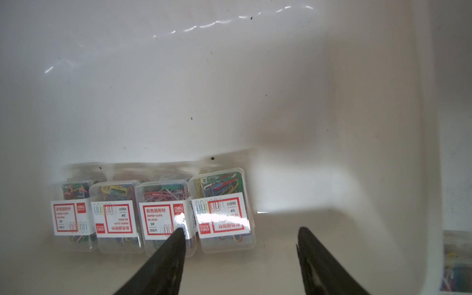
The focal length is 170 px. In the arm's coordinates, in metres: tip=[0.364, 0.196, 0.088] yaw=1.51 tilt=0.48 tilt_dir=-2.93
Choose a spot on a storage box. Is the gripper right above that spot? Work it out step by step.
Storage box: at (229, 89)
Spot straight below the gripper: (250, 199)
Offset right in the image ≈ -0.022 m
Offset up in the image ≈ 0.102 m
Image right, in the arm's axes = (cos(yaw), sin(yaw)) = (cos(1.51), sin(1.51)) = (0.061, 0.998)
Image up, in the arm's axes = (-sin(yaw), cos(yaw)) = (-0.998, 0.061)
Move = offset right · image right + offset up · image up = -0.022 · (0.061, 0.998) + 0.102 · (-0.998, 0.061) = (-0.103, -0.016) m
Goal = tip + move = (0.364, 0.196) + (-0.103, -0.016) = (0.261, 0.180) m
Length of the move = √((-0.103)² + (-0.016)²) = 0.104 m
Lined up (within 0.02 m)? 0.104 ≥ 0.02, so no
